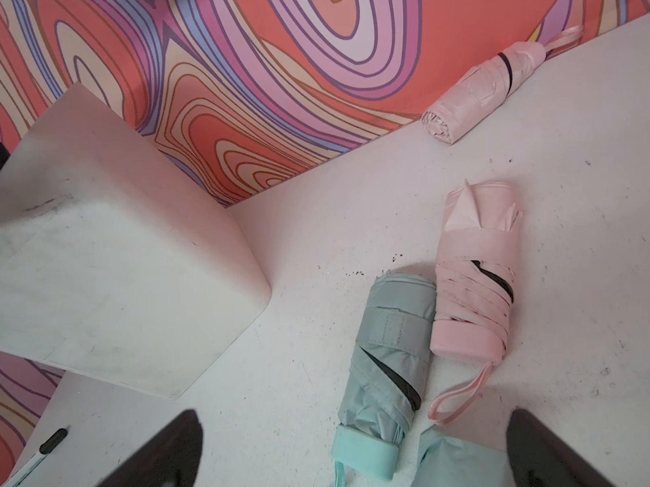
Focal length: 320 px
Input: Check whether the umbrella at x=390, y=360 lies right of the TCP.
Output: Yes
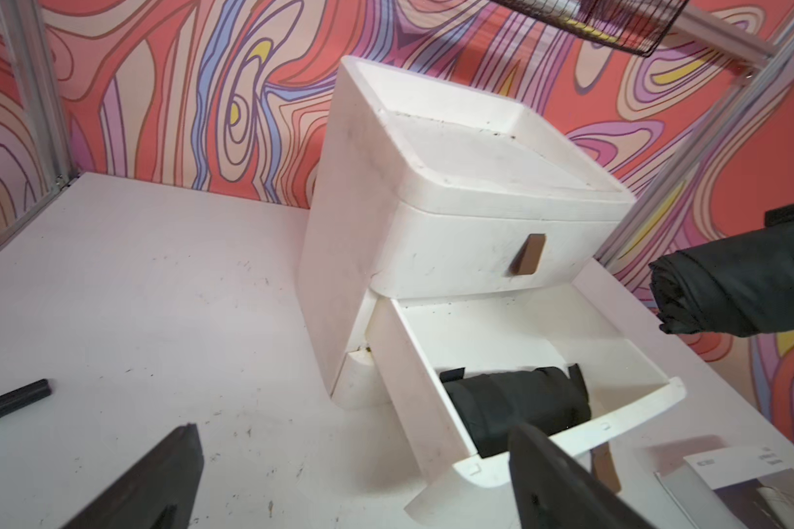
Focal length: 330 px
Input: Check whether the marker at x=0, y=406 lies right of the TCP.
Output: No
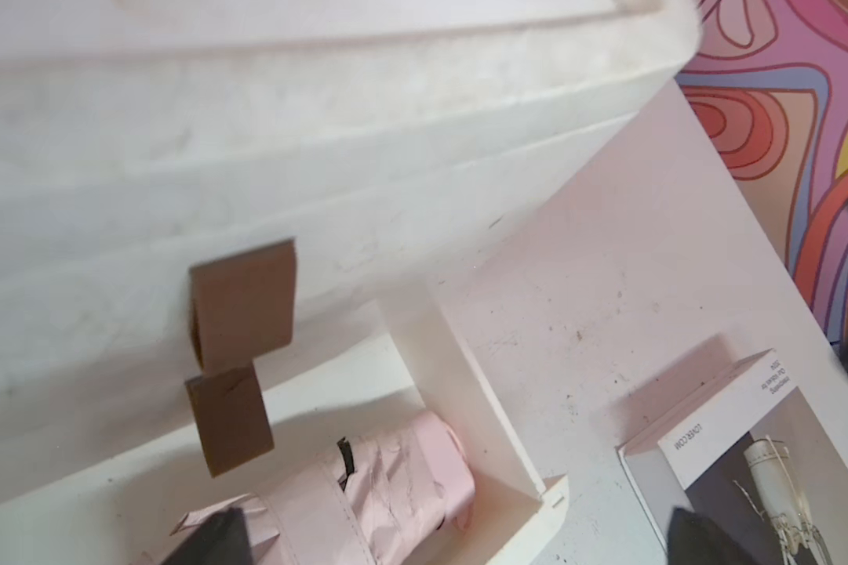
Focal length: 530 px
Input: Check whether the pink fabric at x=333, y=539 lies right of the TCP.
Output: No
